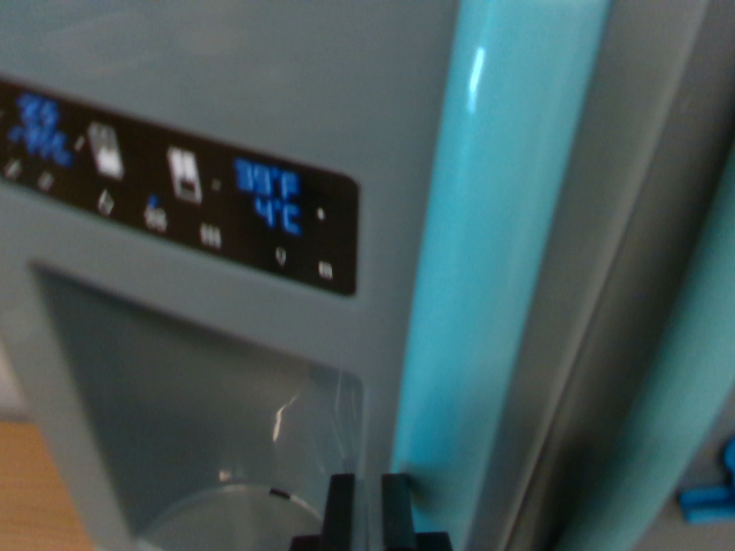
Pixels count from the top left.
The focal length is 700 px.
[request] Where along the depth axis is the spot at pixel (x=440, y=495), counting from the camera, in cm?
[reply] 15.5 cm.
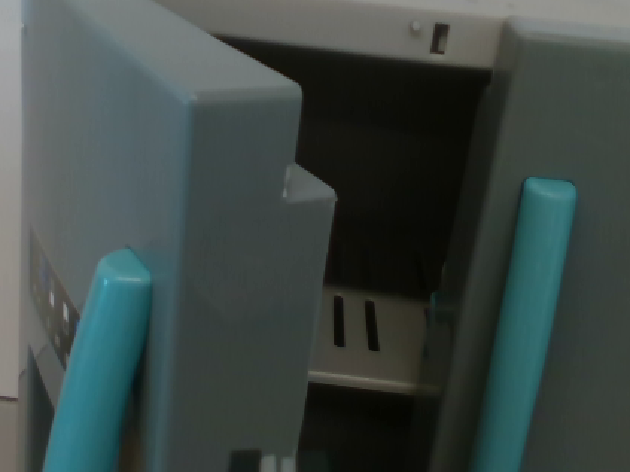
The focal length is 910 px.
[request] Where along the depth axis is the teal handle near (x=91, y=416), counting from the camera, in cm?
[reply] 24.7 cm.
